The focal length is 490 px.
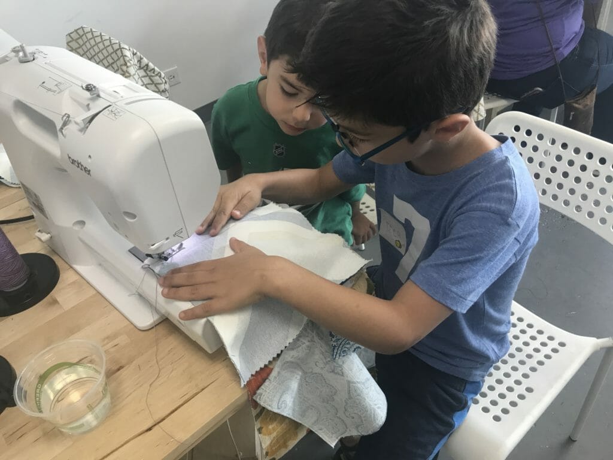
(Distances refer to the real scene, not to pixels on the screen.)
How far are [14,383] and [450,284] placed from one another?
0.64m

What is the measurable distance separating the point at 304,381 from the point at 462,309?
0.83 feet

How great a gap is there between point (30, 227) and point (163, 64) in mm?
1721

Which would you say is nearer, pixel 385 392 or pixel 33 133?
pixel 33 133

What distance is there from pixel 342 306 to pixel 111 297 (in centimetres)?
39

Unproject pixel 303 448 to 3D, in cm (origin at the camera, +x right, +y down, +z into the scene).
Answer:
(-1, 63, 141)

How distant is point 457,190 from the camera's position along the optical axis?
77 centimetres

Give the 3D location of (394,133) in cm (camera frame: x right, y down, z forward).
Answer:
(12, -13, 68)

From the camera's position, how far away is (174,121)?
625 mm

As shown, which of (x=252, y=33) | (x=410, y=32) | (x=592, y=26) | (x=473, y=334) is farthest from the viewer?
(x=252, y=33)

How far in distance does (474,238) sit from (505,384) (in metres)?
0.43

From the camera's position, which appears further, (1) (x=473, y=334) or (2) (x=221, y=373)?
(1) (x=473, y=334)

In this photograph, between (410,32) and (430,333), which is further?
(430,333)

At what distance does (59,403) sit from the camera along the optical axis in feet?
2.31

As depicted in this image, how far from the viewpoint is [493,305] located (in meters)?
0.88

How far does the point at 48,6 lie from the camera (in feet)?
6.48

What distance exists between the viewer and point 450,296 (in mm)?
689

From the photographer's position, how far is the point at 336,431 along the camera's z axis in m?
0.77

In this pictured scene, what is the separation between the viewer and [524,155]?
1.11 metres

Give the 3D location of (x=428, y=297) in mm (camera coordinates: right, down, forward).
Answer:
(175, 97, 698)

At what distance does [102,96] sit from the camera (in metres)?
0.68

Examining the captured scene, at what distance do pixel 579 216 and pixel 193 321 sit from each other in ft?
2.79

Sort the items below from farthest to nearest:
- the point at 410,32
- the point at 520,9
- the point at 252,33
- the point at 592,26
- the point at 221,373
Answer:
the point at 252,33 → the point at 592,26 → the point at 520,9 → the point at 221,373 → the point at 410,32
